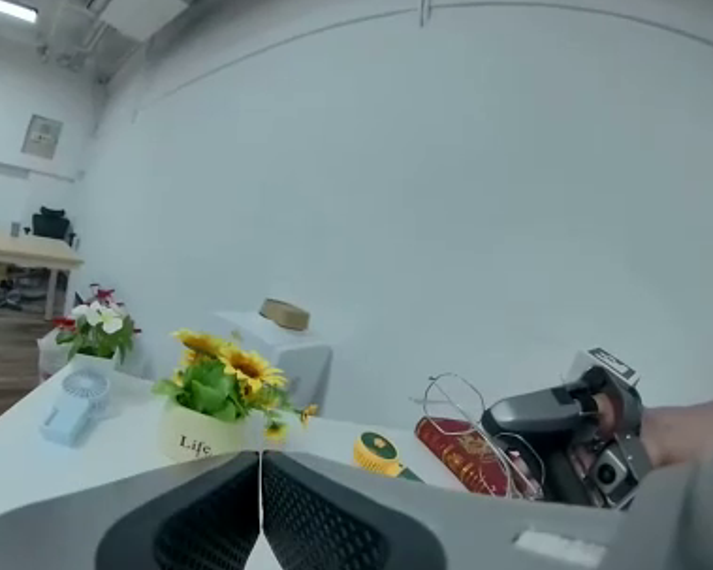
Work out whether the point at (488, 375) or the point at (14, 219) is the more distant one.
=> Probably the point at (14, 219).
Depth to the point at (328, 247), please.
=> About 105 cm from the camera.
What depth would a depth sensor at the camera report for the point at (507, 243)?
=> Close to 83 cm.
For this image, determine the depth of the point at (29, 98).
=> 185 cm, roughly.
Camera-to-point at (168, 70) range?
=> I'd estimate 189 cm.
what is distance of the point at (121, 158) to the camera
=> 210 cm.
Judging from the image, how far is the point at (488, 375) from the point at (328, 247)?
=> About 66 cm.
